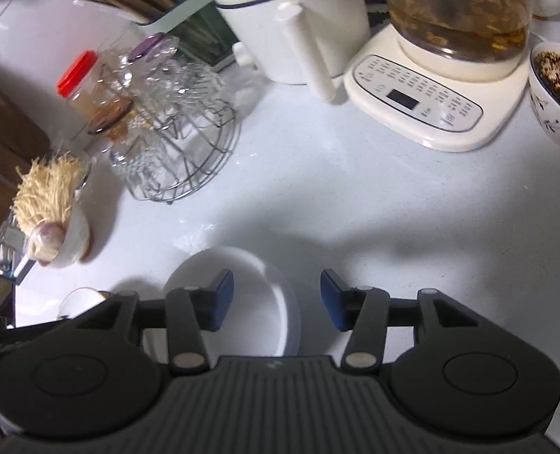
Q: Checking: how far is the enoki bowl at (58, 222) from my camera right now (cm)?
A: 32.0
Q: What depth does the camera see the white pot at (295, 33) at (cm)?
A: 20.1
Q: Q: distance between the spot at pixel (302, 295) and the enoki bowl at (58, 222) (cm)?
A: 33.9
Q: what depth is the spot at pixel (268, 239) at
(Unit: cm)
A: 27.4
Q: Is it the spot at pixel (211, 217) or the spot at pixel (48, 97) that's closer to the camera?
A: spot at pixel (211, 217)
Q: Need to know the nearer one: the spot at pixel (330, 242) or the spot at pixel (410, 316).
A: spot at pixel (410, 316)
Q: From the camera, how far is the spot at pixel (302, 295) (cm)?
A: 24.2
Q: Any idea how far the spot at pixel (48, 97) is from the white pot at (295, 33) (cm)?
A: 48.6
